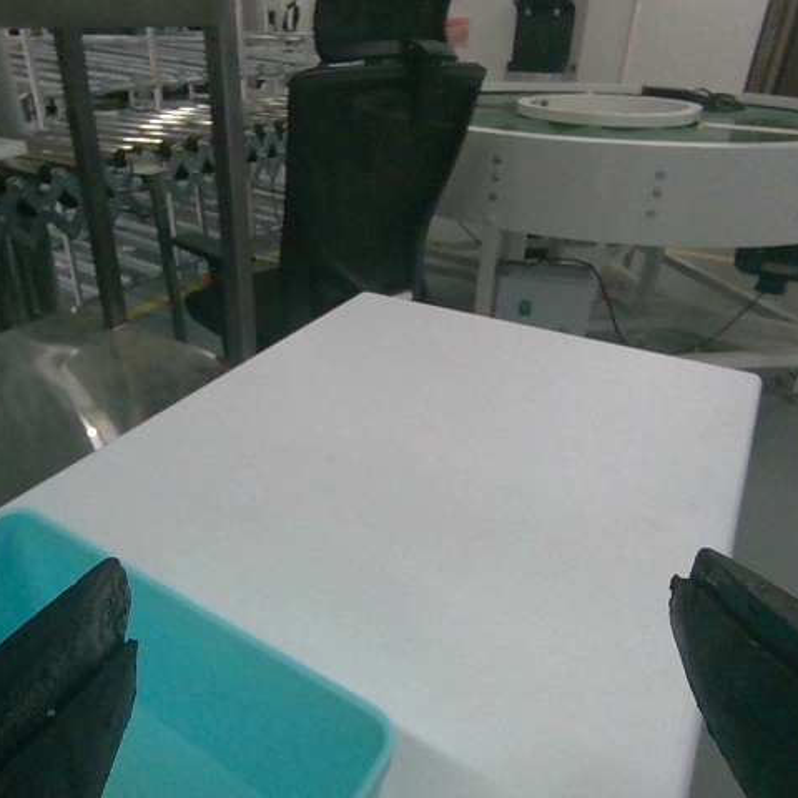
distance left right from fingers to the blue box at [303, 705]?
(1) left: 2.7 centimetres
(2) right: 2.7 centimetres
1

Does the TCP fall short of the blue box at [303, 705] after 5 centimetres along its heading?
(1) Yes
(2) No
1

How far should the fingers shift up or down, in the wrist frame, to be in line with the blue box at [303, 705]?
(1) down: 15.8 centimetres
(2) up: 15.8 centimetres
1

